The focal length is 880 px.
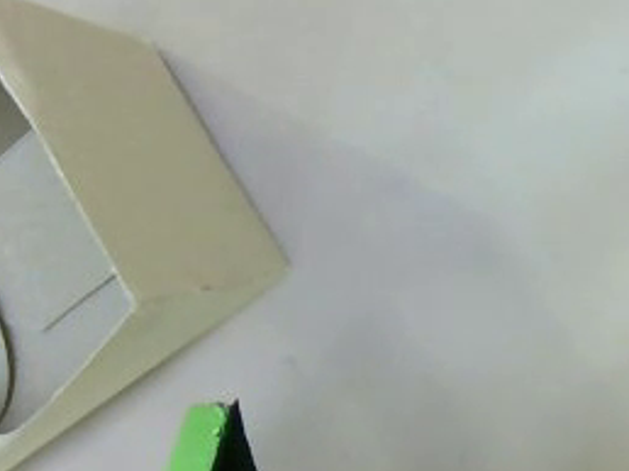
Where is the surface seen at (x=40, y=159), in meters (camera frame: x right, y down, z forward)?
(-0.089, -0.023, 0.276)

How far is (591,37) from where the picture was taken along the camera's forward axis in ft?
0.74

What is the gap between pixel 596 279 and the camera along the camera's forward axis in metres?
0.23

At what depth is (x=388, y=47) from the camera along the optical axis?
24.3 cm

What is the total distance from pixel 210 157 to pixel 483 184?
77 millimetres

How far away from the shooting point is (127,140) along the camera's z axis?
0.669 feet

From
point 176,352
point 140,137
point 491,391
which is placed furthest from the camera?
point 176,352

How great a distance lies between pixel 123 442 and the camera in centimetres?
26.7

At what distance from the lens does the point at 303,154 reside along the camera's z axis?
0.25 metres

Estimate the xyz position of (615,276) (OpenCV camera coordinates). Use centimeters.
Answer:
(7.9, 1.2, 22.4)

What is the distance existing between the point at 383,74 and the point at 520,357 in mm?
86

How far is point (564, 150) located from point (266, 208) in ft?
0.28

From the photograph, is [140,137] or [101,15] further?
[101,15]

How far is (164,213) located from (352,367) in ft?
0.25

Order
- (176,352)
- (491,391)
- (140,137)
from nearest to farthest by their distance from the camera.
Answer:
(140,137) → (491,391) → (176,352)

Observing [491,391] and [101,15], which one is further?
[101,15]

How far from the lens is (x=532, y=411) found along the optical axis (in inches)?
9.07

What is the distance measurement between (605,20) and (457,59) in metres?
0.04

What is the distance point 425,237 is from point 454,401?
0.04m

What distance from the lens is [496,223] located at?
23.4 cm

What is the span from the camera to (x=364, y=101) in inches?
9.63

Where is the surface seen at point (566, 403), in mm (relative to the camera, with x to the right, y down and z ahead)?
(67, 46, 228)

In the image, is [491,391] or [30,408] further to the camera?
[30,408]
